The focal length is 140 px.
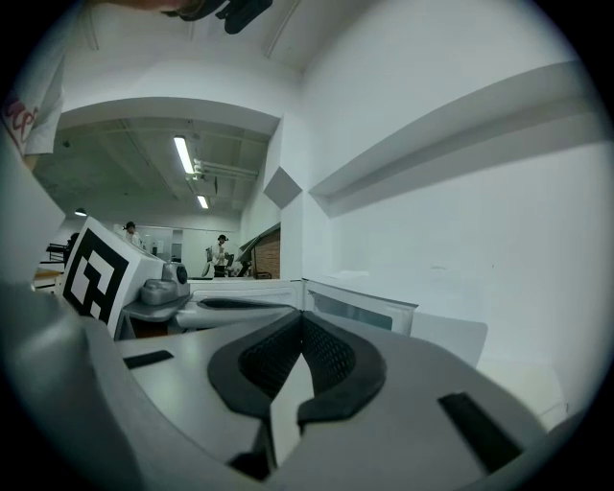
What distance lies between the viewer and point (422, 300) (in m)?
0.179

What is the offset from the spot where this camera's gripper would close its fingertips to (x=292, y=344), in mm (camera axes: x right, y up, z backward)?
(-2, -20, 18)

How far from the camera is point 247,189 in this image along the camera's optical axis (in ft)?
13.520

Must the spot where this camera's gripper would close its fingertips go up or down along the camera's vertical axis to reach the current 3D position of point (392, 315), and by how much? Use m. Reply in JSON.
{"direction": "down", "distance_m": 0.074}

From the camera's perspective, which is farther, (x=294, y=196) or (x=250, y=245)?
(x=250, y=245)

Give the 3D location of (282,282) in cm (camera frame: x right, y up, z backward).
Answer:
(-7.0, -12.6, -42.8)

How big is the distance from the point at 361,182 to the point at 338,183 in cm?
12.8

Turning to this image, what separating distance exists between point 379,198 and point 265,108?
112.4cm

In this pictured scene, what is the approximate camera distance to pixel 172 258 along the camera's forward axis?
14.015ft

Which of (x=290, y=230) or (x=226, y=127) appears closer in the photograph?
(x=290, y=230)

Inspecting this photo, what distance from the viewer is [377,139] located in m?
0.434

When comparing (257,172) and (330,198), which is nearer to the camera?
(330,198)

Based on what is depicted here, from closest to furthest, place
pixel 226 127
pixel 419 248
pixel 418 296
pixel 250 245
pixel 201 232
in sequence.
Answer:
pixel 418 296 < pixel 419 248 < pixel 250 245 < pixel 226 127 < pixel 201 232

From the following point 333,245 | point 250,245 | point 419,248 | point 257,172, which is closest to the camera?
point 419,248

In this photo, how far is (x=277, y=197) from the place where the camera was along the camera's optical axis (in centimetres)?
110.6

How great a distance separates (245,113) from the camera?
2.842ft

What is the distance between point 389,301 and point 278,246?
6.164 ft

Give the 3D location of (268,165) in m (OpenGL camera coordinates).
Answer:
(-0.315, 0.641, -1.118)

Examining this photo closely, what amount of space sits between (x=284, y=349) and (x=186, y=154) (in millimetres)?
3481

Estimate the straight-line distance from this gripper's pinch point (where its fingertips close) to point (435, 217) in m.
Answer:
0.569

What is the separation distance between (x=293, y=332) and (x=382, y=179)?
0.720m

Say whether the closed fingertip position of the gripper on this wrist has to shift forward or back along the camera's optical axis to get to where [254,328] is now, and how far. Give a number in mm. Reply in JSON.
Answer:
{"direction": "back", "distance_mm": 30}

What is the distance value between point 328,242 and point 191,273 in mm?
5723

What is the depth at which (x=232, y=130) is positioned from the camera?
2.099m

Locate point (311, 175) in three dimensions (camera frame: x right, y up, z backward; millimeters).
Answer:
(36, 415, -856)

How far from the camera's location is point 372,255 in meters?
0.644

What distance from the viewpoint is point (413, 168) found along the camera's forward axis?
1.521ft
